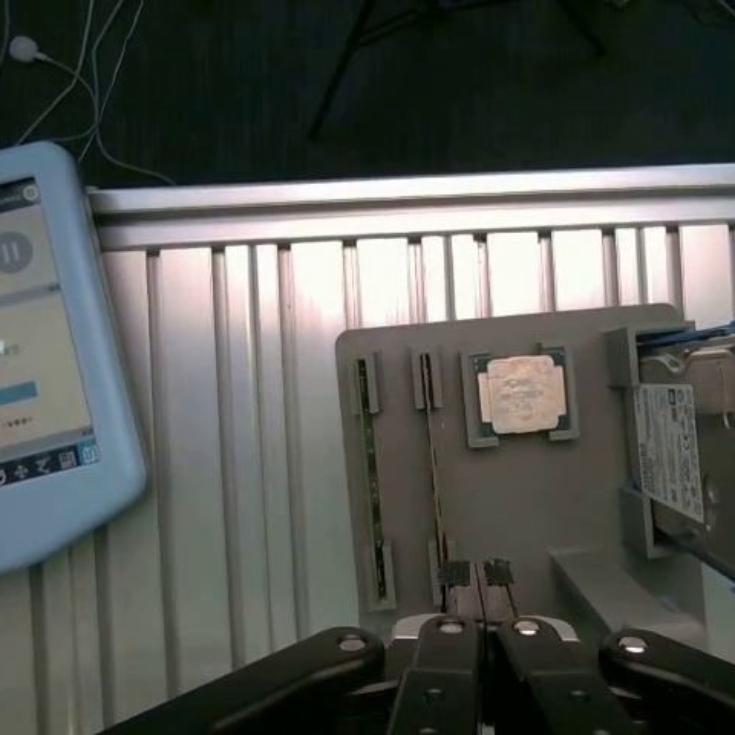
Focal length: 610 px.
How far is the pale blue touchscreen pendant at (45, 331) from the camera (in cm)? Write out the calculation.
Actual size ≈ 23.0 cm
Edges: (45, 143), (45, 556)
Size in the image = 556 − 143 = 413 px
Distance from the camera = focal length × actual size ÷ size in the image = 610 × 23.0 ÷ 413 = 34.0 cm
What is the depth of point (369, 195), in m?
0.37
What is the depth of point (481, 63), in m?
1.21
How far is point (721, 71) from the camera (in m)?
1.23
